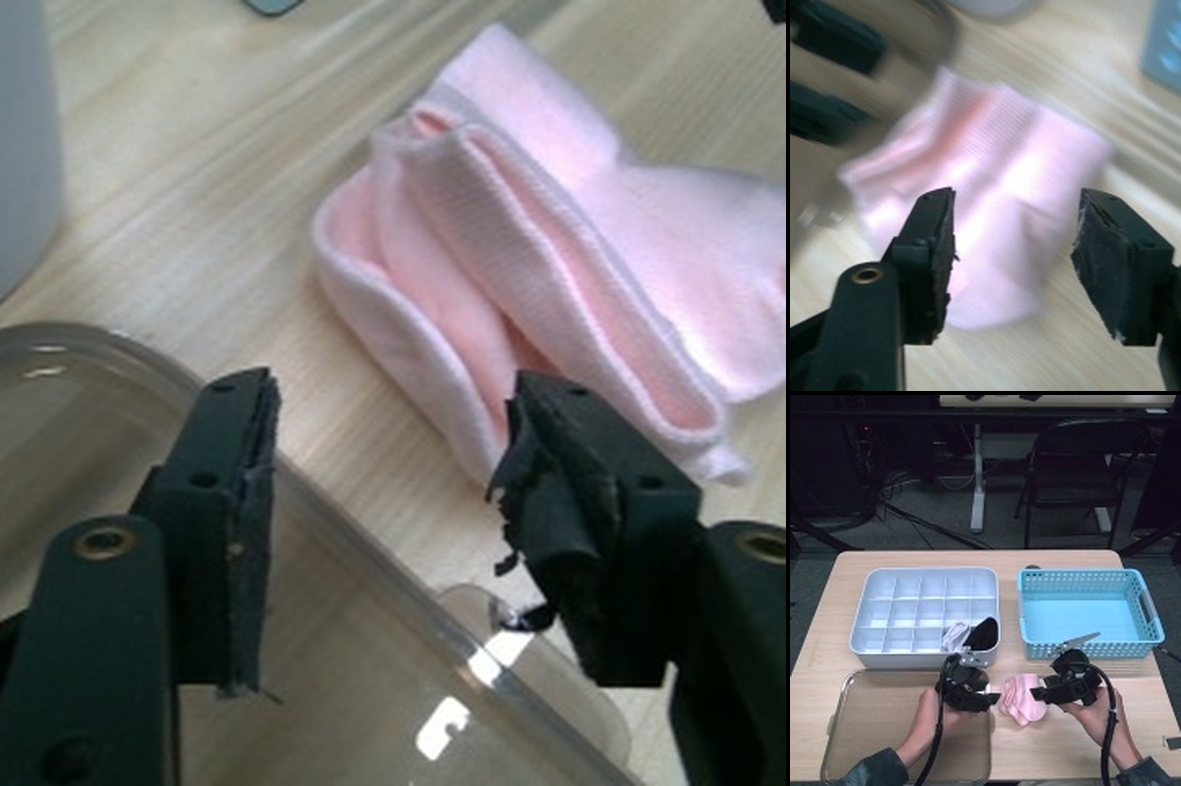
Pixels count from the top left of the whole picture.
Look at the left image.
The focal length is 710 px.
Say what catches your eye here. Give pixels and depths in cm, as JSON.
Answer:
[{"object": "pink sock", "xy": [568, 276], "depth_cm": 12.8}]

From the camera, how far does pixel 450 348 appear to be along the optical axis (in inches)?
5.34

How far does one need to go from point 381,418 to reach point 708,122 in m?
0.136

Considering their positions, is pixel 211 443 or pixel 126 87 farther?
pixel 126 87

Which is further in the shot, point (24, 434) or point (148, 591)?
point (24, 434)

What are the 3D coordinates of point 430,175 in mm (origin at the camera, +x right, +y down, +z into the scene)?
(7, -40, 132)

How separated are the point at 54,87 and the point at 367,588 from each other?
0.343 feet

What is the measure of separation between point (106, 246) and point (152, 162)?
0.024m

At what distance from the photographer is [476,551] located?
142mm

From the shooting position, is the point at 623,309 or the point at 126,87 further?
the point at 126,87

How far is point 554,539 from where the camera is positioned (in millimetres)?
77

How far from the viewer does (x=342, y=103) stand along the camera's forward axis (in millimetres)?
175

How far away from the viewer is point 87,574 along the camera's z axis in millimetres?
61

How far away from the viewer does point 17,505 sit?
122 mm

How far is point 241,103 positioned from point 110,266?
0.177 feet

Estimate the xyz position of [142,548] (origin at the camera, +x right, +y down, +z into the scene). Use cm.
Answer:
(-2.3, 1.5, 6.5)

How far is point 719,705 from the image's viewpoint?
0.218 feet

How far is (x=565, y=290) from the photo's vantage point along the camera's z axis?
12.8 cm
